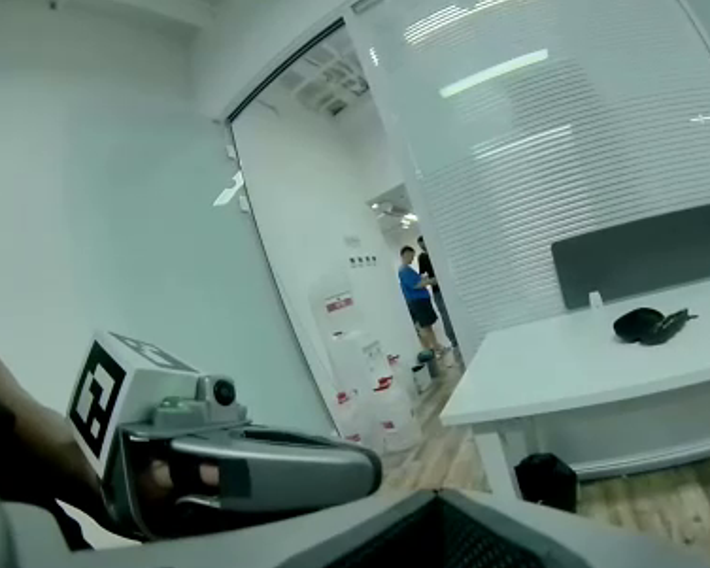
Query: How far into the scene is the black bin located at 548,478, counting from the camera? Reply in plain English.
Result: From the lens, the black bin located at 548,478 is about 0.618 metres away.
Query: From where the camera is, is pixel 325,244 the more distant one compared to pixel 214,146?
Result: Yes
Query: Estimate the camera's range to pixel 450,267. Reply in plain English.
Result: The camera is separated from pixel 450,267 by 0.999 metres.
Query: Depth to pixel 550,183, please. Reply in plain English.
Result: Pixel 550,183 has a depth from the camera of 0.787 metres.
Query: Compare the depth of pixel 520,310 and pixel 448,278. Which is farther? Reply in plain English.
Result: Ranking pixel 520,310 and pixel 448,278 by depth, the farther comes out as pixel 448,278.
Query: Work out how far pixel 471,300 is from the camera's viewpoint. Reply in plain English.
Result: The camera sees pixel 471,300 at a depth of 0.959 metres.
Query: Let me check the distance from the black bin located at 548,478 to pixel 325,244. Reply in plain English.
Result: Going straight from the black bin located at 548,478 to pixel 325,244 covers 2.210 metres.
